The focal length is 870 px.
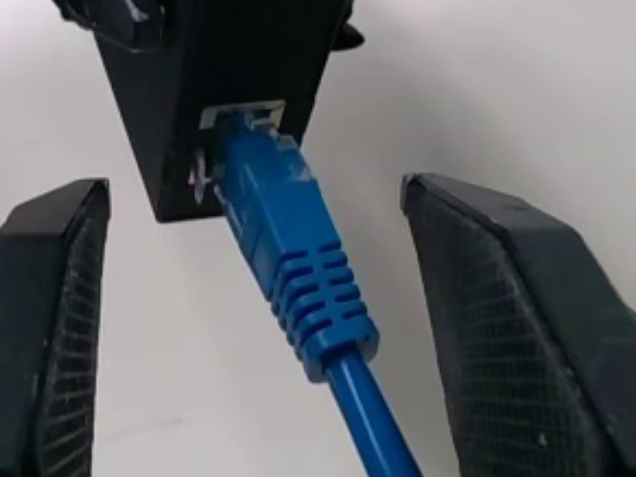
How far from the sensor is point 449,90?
0.871 ft

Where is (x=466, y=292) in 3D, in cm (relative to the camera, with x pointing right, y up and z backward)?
(1.4, -0.5, -8.6)

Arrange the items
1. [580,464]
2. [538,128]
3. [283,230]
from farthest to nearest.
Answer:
[538,128] → [283,230] → [580,464]

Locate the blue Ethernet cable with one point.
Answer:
[296, 250]

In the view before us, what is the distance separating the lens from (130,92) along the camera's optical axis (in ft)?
0.419

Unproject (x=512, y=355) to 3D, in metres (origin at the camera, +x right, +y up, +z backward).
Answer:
(0.016, -0.009, -0.076)

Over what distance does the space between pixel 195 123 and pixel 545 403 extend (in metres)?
0.060

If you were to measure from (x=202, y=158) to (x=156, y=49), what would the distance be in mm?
18

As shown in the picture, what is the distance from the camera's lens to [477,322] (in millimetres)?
84

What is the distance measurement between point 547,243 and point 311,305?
31 millimetres

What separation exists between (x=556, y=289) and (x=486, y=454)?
0.057 feet

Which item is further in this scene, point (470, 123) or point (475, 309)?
point (470, 123)

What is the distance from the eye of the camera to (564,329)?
0.071 metres

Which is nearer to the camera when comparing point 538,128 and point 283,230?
point 283,230

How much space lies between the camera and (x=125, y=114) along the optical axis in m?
0.131

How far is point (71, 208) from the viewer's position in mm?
81

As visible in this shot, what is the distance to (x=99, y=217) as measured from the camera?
87mm

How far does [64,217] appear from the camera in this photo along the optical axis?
79 mm
